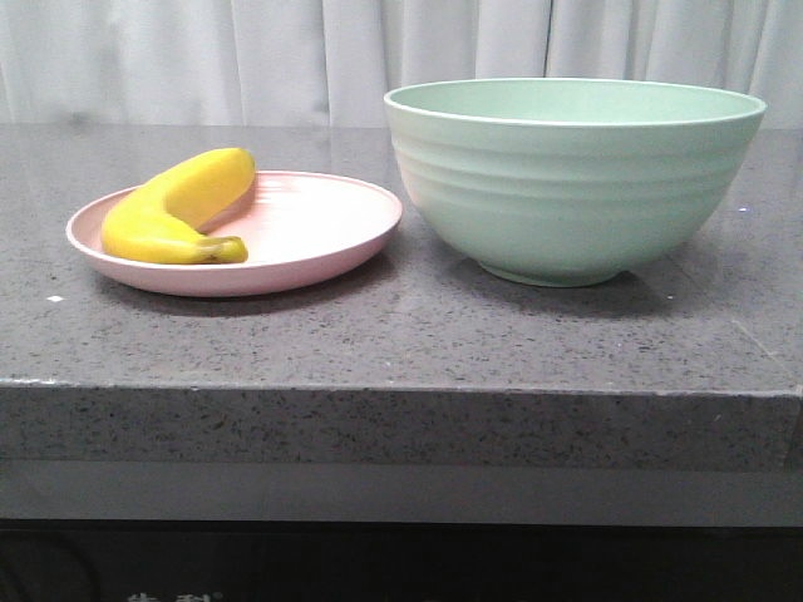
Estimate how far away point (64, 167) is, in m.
0.865
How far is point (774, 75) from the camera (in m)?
0.798
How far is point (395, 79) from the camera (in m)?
0.841
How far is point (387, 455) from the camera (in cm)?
26.5
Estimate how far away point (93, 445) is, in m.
0.266
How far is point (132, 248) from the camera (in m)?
0.302
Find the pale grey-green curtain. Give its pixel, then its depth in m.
(754, 47), 0.814 m
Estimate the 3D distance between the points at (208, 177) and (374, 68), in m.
0.467
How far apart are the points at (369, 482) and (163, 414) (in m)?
0.100
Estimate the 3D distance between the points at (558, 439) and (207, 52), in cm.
75.6
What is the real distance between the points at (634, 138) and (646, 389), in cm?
10.3
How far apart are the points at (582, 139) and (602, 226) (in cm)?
4.4
